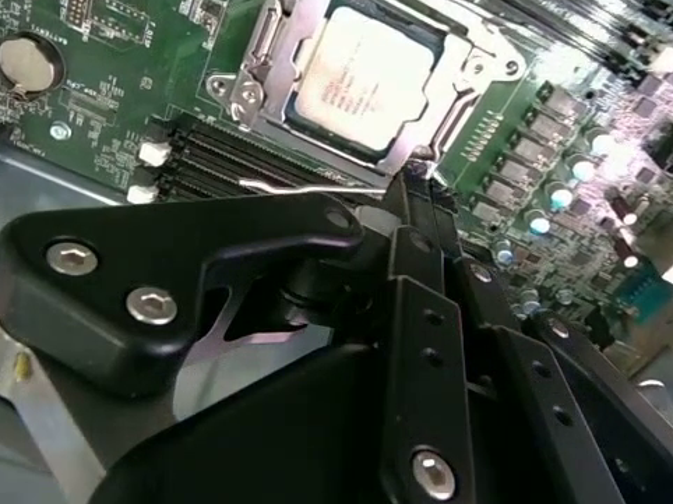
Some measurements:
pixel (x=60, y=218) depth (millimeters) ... 81
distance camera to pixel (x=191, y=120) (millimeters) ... 218
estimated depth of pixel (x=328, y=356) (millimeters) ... 85
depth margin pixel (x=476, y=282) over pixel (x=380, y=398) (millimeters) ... 45
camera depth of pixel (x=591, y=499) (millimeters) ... 67
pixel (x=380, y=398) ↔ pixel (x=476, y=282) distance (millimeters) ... 52
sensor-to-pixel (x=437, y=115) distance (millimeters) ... 203
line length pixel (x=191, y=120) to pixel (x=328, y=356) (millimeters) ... 158
